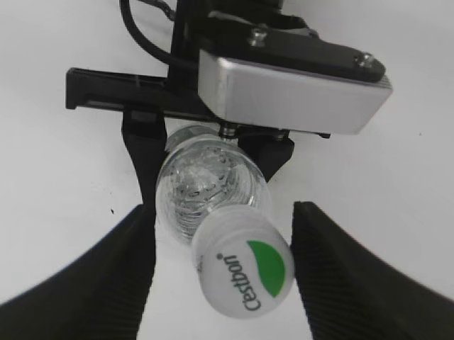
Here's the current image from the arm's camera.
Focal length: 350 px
You're looking through the wrist camera. How would you move to aim straight at the white cap near column 245, row 272 (mm)? No need to be exact.
Aligning the claw with the white cap near column 245, row 272 in the end effector's frame takes 6 millimetres right and 3 millimetres down.
Looking at this photo, what's the depth of the white cap near column 245, row 272 (mm)? No need to be exact.
The white cap near column 245, row 272 appears at a camera distance of 107 millimetres.
